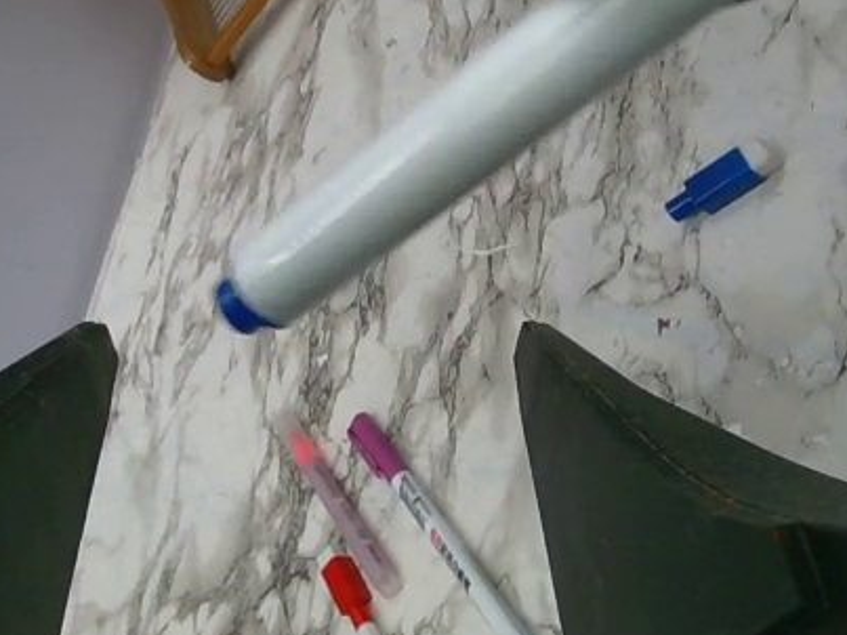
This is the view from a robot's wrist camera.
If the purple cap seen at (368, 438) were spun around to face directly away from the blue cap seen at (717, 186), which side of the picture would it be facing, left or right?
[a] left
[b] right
a

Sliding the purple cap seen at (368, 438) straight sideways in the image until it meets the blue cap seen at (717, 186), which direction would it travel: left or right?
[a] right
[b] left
a

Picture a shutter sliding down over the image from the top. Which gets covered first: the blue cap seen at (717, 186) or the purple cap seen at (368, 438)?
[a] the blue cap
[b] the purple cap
a

